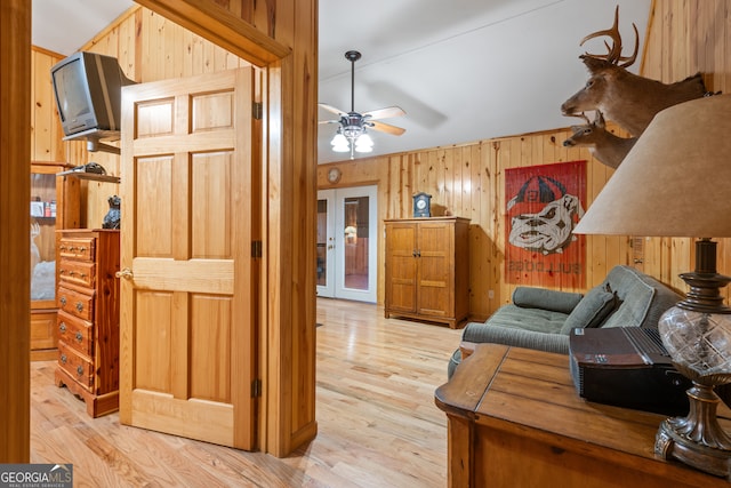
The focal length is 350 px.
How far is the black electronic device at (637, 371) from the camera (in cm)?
86.7
